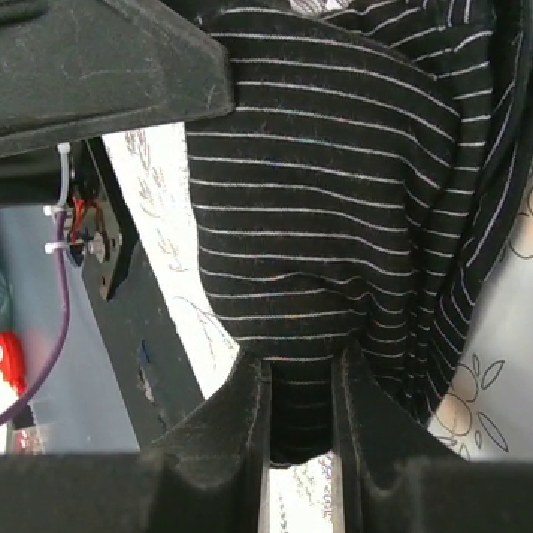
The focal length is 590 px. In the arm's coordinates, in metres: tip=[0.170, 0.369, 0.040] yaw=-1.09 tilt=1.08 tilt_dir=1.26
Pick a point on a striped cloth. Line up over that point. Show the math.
Striped cloth: at (359, 185)
Spot straight below the gripper: (393, 330)
Gap right in the picture ~ 0.026 m, after correcting for the viewing angle (in raw pixels, the point is left of the landing spot)
Gap up in the picture ~ 0.043 m
Picture right, in the arm's axes = (cos(yaw), sin(yaw)) = (cos(-1.09), sin(-1.09)) = (0.462, -0.887)
Picture up, in the arm's axes = (-sin(yaw), cos(yaw)) = (0.887, 0.462)
Move = gap right * picture right + gap up * picture up = 0.026 * (0.462, -0.887) + 0.043 * (0.887, 0.462) = (0.050, -0.003) m
Target = tip + move = (0.170, 0.369) + (0.050, -0.003) = (0.220, 0.366) m
Distance to move = sqrt(0.050**2 + (-0.003)**2) = 0.050 m
Lined up before moving (within 0.02 m)? 0.050 >= 0.02, so no
